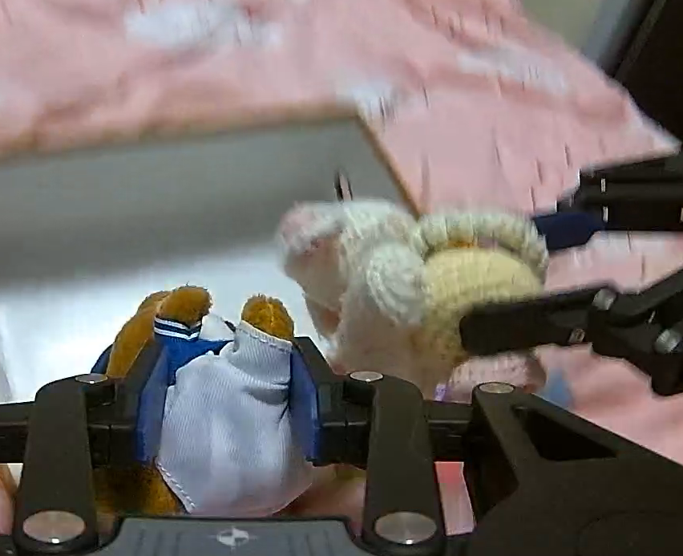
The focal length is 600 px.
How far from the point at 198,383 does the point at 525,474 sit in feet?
0.284

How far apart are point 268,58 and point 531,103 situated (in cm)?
38.6

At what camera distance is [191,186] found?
0.428 meters

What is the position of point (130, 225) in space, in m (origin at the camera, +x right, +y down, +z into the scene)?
(-0.163, -0.040, 0.440)

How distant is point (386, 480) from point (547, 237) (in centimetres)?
18.4

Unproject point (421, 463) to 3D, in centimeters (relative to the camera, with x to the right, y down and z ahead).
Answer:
(1.2, 2.6, 8.0)

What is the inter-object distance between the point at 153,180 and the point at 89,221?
6.0cm

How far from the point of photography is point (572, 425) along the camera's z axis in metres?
0.089

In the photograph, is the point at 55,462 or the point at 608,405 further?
the point at 608,405

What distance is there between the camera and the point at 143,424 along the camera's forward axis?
103 millimetres

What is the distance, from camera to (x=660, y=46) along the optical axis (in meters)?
1.979

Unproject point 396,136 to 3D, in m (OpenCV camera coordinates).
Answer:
(0.056, -0.136, 0.574)

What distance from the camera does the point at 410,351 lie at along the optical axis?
200 millimetres

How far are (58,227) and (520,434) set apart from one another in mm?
399

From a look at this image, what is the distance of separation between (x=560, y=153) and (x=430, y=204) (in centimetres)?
28.9

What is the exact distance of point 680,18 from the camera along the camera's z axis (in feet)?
6.121

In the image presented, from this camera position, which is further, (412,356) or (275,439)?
(412,356)

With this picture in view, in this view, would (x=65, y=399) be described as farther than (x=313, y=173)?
No

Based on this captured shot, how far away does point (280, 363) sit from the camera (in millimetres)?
144

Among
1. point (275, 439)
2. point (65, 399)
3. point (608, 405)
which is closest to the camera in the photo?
point (65, 399)

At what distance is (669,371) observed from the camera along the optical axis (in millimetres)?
161

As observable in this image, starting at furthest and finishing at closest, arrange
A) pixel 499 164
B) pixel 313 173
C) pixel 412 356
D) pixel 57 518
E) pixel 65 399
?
pixel 499 164
pixel 313 173
pixel 412 356
pixel 65 399
pixel 57 518

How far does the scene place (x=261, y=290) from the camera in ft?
1.527
